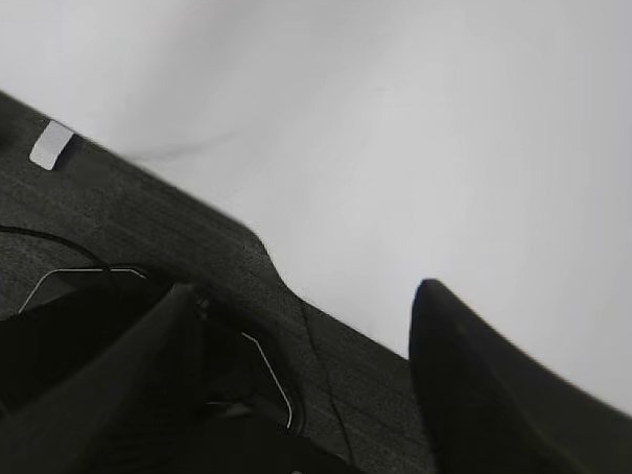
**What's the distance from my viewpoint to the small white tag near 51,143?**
approx. 110.8 centimetres

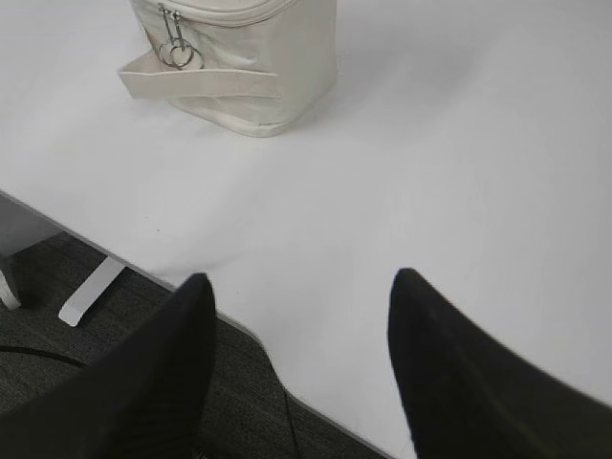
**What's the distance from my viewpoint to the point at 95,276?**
approx. 118.6 centimetres

